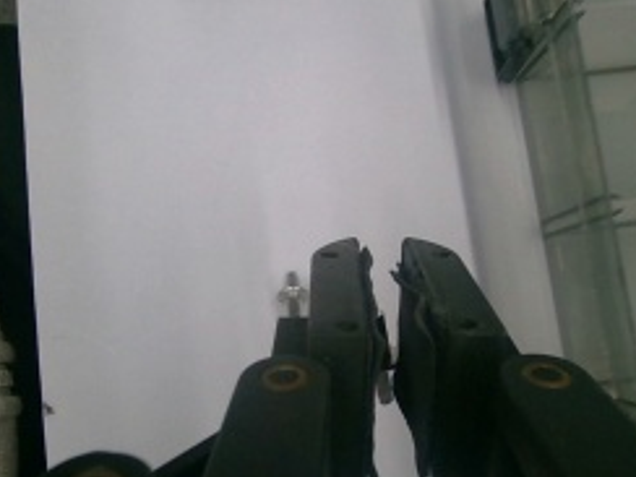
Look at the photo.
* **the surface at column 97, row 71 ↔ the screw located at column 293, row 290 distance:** 8.9 cm.
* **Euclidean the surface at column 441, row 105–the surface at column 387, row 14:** 3.3 cm.
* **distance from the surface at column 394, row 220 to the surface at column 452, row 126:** 3.4 cm.
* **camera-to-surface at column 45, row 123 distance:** 17.0 cm.
